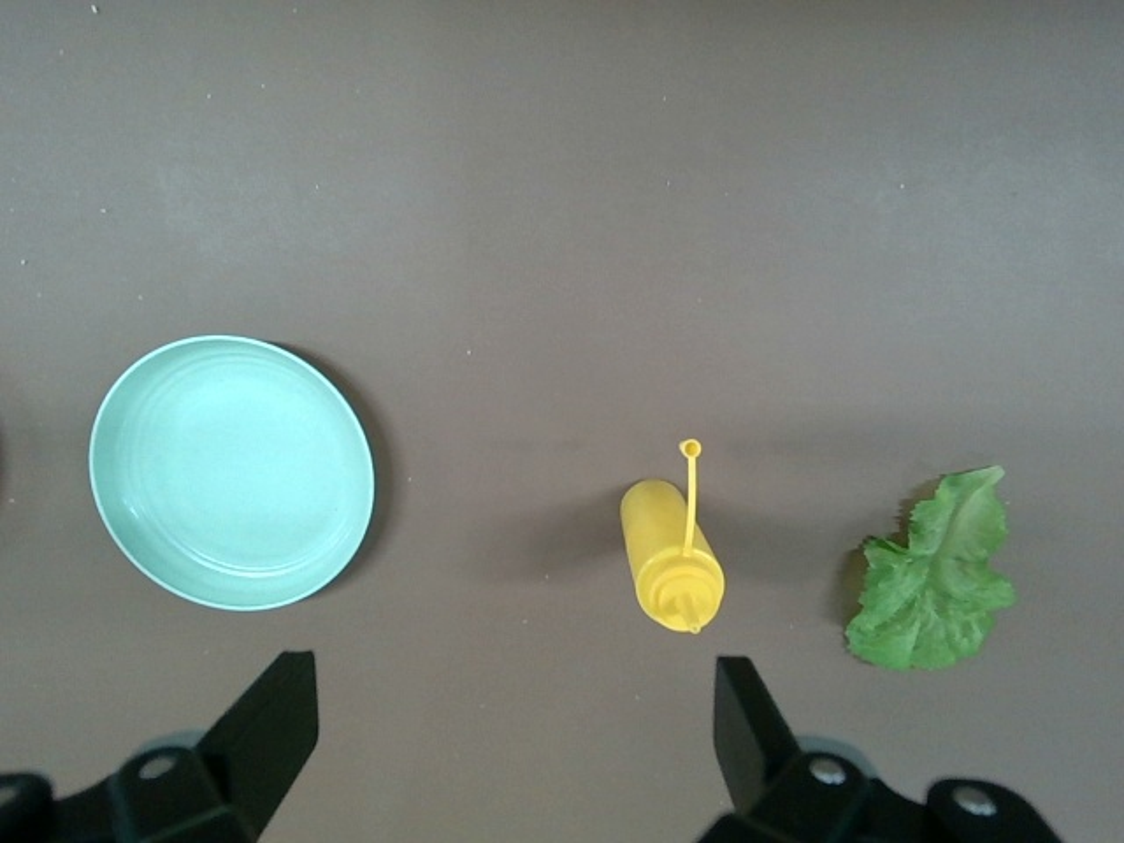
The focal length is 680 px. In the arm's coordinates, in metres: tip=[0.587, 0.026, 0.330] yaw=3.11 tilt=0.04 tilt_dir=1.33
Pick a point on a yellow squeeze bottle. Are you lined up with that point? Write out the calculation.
Yellow squeeze bottle: pixel (677, 571)
Spot straight below the gripper: (550, 435)
Offset right in the image ≈ 0.068 m
Offset up in the image ≈ -0.048 m
Image right, in the arm's axes = (cos(yaw), sin(yaw)) = (cos(3.11), sin(3.11)) = (-1.000, 0.032)
Image up, in the arm's axes = (-sin(yaw), cos(yaw)) = (-0.032, -1.000)
Move = offset right · image right + offset up · image up = 0.068 · (-1.000, 0.032) + (-0.048) · (-0.032, -1.000) = (-0.066, 0.050) m
New position = tip + move = (0.587, 0.026) + (-0.066, 0.050) = (0.521, 0.076) m
Distance to move = √((-0.066)² + 0.050²) = 0.083 m
Lined up (within 0.02 m)? 0.083 ≥ 0.02, so no
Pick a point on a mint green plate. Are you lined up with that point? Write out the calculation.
Mint green plate: pixel (232, 469)
Spot straight below the gripper: (550, 435)
Offset right in the image ≈ -0.232 m
Offset up in the image ≈ -0.022 m
Image right, in the arm's axes = (cos(yaw), sin(yaw)) = (cos(3.11), sin(3.11)) = (-1.000, 0.032)
Image up, in the arm's axes = (-sin(yaw), cos(yaw)) = (-0.032, -1.000)
Move = offset right · image right + offset up · image up = -0.232 · (-1.000, 0.032) + (-0.022) · (-0.032, -1.000) = (0.233, 0.015) m
New position = tip + move = (0.587, 0.026) + (0.233, 0.015) = (0.820, 0.041) m
Distance to move = √(0.233² + 0.015²) = 0.233 m
Lined up (within 0.02 m)? 0.233 ≥ 0.02, so no
